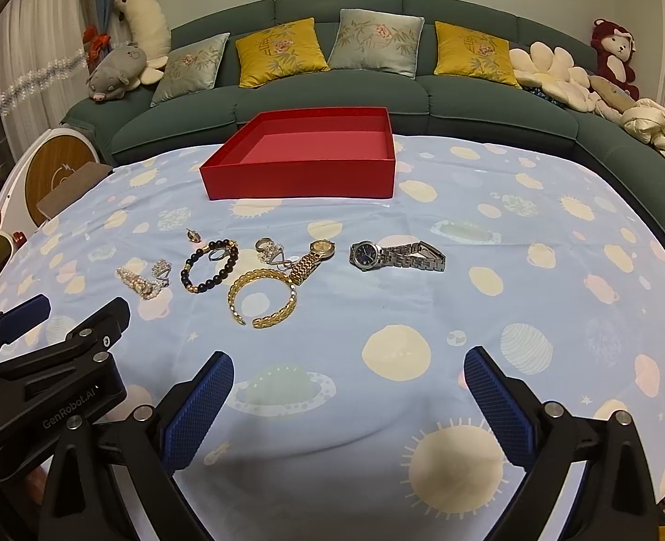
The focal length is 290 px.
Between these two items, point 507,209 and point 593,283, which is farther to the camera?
point 507,209

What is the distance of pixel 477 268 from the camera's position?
0.239 meters

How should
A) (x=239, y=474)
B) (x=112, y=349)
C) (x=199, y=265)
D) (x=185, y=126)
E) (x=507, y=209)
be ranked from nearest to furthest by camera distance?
(x=239, y=474), (x=112, y=349), (x=199, y=265), (x=507, y=209), (x=185, y=126)

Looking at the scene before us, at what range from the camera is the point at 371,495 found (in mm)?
126

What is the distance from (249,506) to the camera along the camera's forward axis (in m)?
0.123

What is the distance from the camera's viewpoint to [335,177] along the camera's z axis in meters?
0.315

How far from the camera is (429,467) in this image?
13.3cm

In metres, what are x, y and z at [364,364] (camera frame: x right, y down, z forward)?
(0.021, 0.064, 0.187)

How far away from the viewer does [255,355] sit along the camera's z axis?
19.8cm

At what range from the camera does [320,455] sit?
146 mm

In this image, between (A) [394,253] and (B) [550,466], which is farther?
(A) [394,253]

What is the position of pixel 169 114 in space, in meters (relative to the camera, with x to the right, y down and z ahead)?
(-0.713, -0.663, 0.961)

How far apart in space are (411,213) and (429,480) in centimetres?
25.6

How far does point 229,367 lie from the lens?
0.107 meters

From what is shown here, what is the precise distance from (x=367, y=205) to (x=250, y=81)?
118.6 centimetres

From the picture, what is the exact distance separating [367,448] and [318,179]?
27.4 cm

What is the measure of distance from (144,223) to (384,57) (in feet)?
4.057

